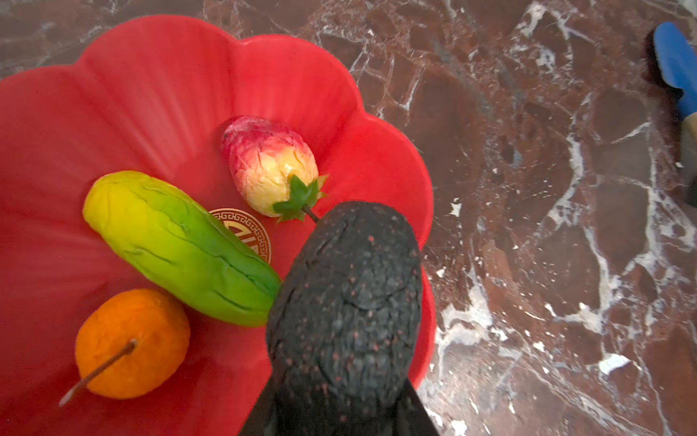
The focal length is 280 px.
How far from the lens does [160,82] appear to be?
0.17m

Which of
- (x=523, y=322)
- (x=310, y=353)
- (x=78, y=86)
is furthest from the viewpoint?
(x=523, y=322)

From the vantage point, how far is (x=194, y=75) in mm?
172

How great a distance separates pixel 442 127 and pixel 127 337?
9.92 inches

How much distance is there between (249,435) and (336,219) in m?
0.06

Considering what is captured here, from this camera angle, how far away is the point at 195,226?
14.1cm

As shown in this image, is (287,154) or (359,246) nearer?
(359,246)

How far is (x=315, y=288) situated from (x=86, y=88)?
178 mm

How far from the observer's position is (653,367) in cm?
21.7

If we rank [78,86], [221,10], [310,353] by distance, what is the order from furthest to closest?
[221,10]
[78,86]
[310,353]

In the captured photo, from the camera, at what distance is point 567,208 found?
243 millimetres

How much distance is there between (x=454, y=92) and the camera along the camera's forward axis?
0.26m

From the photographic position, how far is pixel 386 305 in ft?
0.24

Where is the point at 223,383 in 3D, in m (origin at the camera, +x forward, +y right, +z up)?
(0.158, -0.073, -0.091)

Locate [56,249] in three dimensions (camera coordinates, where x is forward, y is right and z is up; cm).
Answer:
(14.6, -15.9, -1.6)

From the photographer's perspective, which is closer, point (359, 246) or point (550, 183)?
point (359, 246)

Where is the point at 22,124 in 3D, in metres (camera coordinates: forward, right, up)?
(0.139, -0.168, 0.045)

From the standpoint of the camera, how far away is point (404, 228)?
0.09 metres

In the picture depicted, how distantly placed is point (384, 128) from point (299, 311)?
129 mm

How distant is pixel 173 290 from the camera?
134 mm

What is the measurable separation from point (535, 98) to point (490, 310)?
0.19 metres

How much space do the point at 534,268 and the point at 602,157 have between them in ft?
0.44

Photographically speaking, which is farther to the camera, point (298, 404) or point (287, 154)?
point (287, 154)
